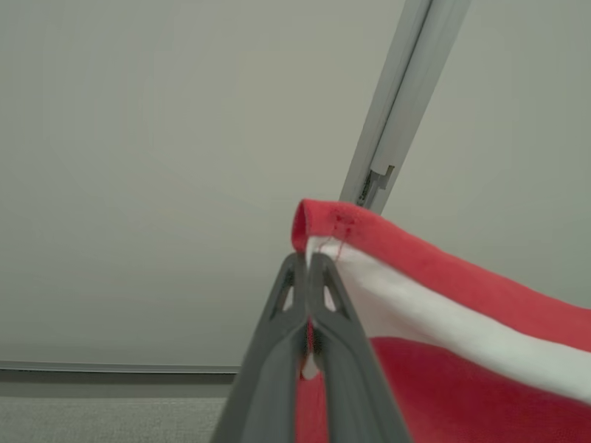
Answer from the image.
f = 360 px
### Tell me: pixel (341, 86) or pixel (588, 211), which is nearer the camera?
pixel (341, 86)

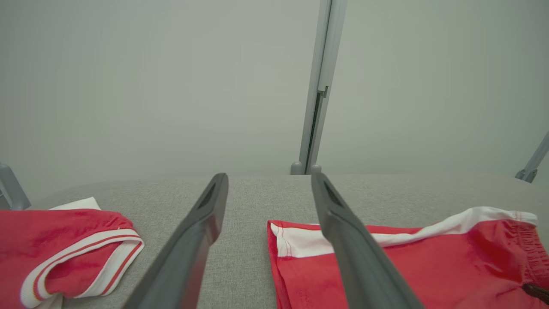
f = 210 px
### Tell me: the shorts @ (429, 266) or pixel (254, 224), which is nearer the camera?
shorts @ (429, 266)

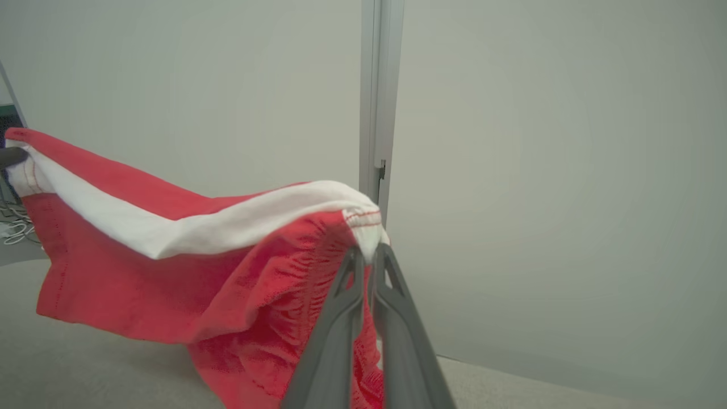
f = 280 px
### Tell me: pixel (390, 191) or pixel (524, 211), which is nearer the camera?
pixel (524, 211)

